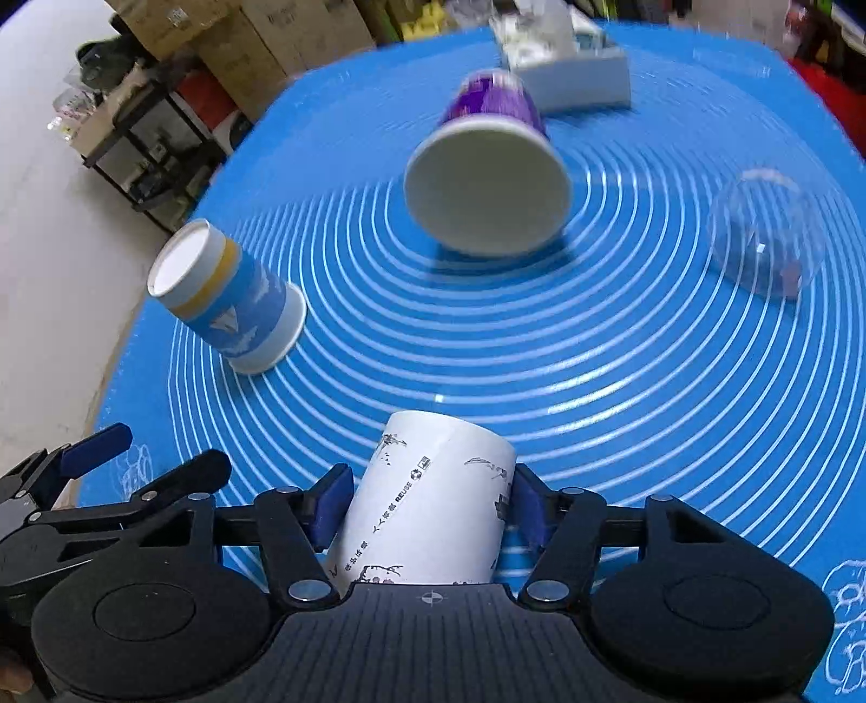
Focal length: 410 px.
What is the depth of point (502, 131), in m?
0.15
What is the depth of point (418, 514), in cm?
10.8
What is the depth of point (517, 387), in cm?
18.4
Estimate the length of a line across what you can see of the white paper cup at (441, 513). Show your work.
Real size ≈ 4.7 cm
Edge pixels: (354, 496), (504, 526)
Size in pixels = √((504 - 354)² + (526 - 496)²) = 153 px
